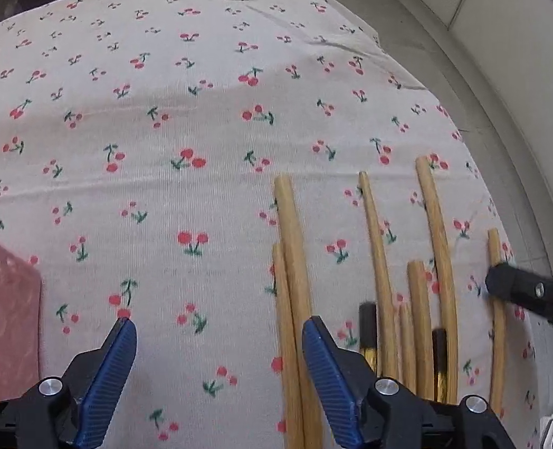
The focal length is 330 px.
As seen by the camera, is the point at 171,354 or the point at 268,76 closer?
the point at 171,354

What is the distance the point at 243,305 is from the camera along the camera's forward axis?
0.446 ft

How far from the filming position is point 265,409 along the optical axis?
0.118 m

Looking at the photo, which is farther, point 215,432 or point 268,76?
point 268,76

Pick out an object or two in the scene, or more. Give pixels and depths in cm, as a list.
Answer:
- cherry-print cloth (169, 110): 16.9 cm

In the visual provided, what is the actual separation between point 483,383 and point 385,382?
0.109 metres

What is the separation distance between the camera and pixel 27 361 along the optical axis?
98 millimetres

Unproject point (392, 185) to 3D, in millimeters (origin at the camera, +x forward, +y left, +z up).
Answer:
(176, -66, 22)

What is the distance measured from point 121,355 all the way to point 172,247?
61 millimetres

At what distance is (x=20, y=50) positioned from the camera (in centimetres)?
18.6

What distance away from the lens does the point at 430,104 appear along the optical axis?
22.1 centimetres

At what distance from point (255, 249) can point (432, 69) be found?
812mm

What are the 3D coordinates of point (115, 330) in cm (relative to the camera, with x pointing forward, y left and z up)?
(9.7, 5.4, -3.6)

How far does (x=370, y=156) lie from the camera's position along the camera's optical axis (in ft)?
0.596

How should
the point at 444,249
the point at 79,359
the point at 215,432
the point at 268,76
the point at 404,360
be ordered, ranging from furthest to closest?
the point at 268,76 → the point at 444,249 → the point at 404,360 → the point at 215,432 → the point at 79,359

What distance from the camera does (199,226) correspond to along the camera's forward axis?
14.8 centimetres

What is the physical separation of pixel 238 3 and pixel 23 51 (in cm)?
19.1

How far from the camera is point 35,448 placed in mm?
42
